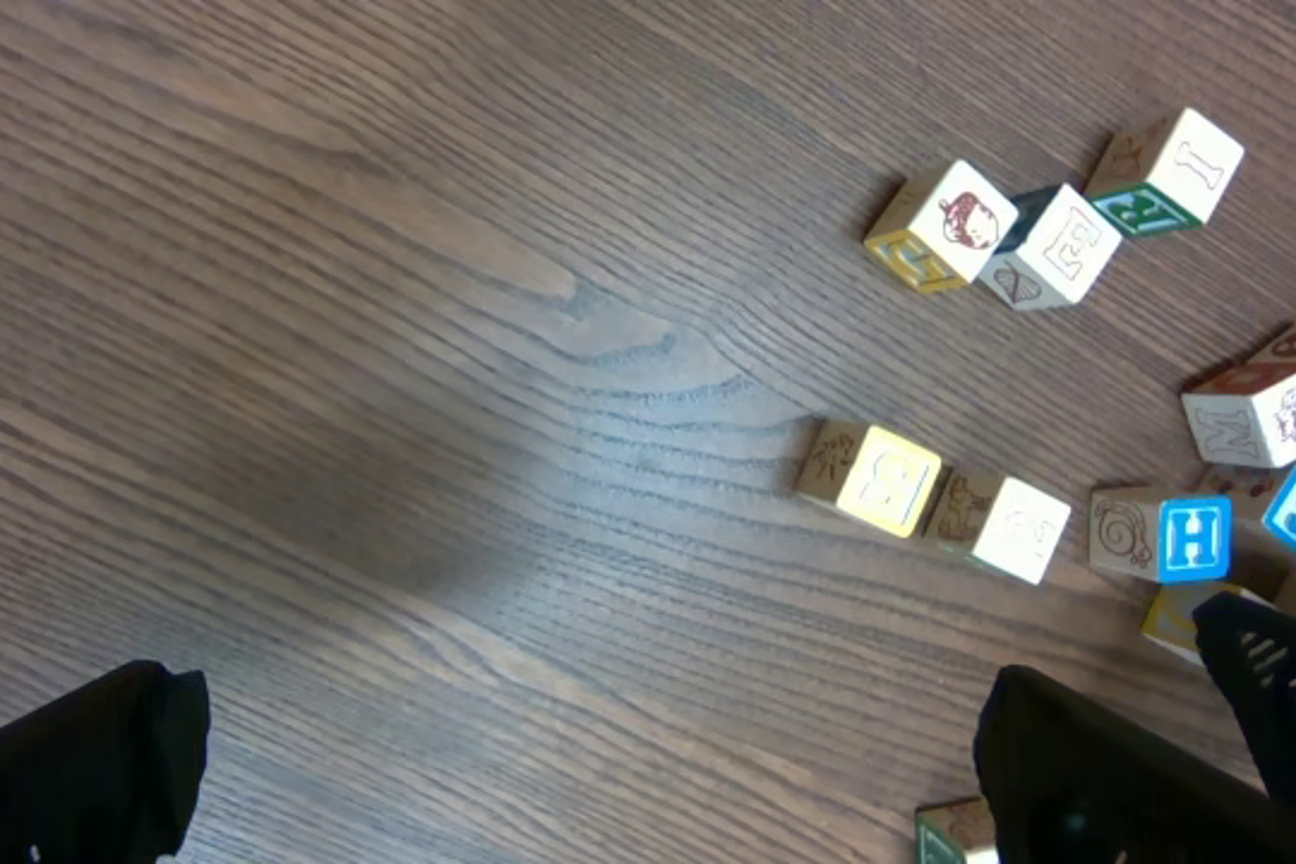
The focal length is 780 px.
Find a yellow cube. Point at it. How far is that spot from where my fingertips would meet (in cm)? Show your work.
Where the fingertips would meet: at (554, 709), depth ~ 9.5 cm
Yellow cube: at (872, 476), depth ~ 26.1 cm
Forward = object depth - fingertip depth = 26.1 - 9.5 = 16.6 cm
Right of the fingertips ~ 10.5 cm
Down from the fingertips ~ -2.0 cm
Straight-line distance = sqrt(forward**2 + right**2 + down**2) = sqrt(16.6**2 + 10.5**2 + (-2.0)**2) = 19.7 cm
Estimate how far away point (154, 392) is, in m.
0.248
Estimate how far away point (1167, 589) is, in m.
0.319
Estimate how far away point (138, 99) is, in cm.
24.1
